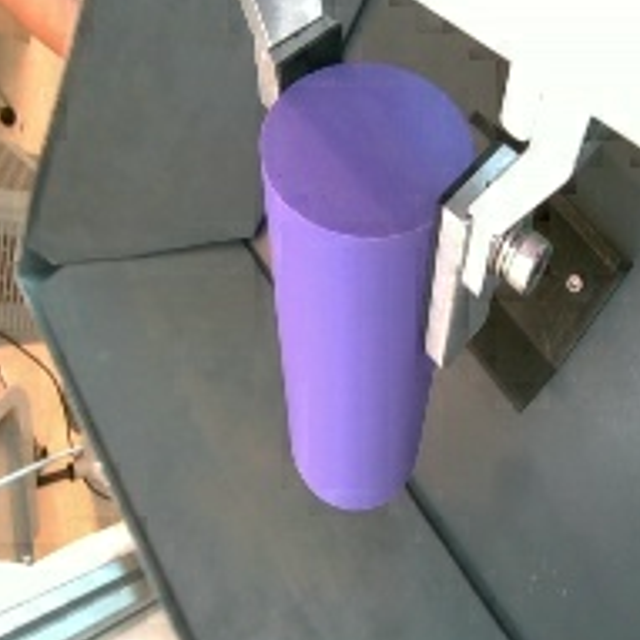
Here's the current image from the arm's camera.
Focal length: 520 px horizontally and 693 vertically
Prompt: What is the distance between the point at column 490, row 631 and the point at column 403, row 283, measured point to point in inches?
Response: About 14.7 inches.

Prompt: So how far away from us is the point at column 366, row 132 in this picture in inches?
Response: Around 4.7 inches.

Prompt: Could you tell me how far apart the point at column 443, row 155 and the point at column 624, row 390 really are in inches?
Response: Estimated: 12.4 inches.

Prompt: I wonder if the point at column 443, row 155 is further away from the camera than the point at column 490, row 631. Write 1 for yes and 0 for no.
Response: 0

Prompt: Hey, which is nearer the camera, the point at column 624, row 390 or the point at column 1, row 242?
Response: Going with the point at column 624, row 390.

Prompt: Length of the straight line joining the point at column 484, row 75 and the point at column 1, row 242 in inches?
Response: About 58.0 inches, straight-line.

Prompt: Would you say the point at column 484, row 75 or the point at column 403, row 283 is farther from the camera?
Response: I think the point at column 484, row 75.

